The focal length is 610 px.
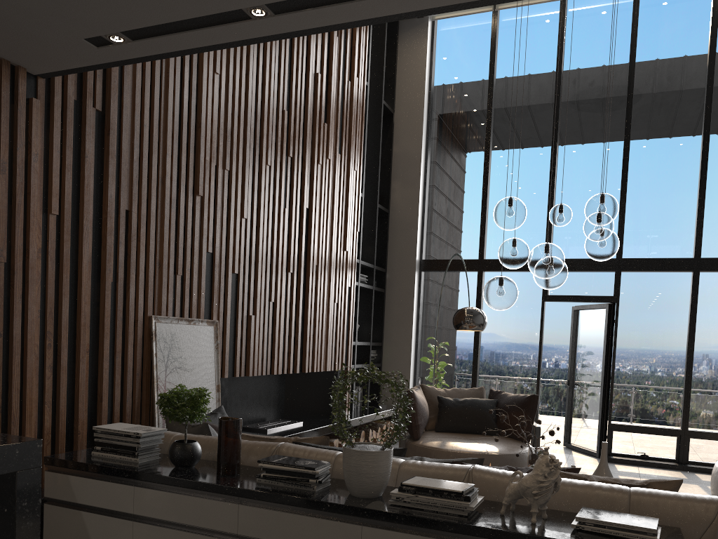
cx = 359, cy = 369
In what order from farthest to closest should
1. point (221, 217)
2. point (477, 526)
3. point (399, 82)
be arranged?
point (399, 82) → point (221, 217) → point (477, 526)

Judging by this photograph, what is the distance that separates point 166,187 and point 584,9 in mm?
6455

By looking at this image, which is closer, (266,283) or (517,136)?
(266,283)

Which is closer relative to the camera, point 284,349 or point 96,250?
point 96,250

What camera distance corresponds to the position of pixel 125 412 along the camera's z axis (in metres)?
3.90

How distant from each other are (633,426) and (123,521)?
6494 millimetres

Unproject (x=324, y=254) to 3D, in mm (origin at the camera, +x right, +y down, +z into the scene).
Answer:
(-360, -1193, 6367)

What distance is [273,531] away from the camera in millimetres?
2579

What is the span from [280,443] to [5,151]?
1985 millimetres

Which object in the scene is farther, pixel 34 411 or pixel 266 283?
pixel 266 283

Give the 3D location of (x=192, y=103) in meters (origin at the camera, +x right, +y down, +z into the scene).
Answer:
(-1.17, -1.87, 4.31)

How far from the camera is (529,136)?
807cm

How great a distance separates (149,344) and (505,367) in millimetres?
5382

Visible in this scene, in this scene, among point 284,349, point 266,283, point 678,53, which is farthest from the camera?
point 678,53

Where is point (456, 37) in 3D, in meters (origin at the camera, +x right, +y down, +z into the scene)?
(1.34, -4.54, 8.40)

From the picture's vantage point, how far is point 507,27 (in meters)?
8.13

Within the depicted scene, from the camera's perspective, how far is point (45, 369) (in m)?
3.34

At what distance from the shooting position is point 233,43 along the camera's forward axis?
2735 millimetres

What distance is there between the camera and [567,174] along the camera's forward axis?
25.9ft

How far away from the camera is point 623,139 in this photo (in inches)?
300

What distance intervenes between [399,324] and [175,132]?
4.83m

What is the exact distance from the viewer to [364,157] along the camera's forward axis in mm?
7614

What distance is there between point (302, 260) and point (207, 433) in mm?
2879
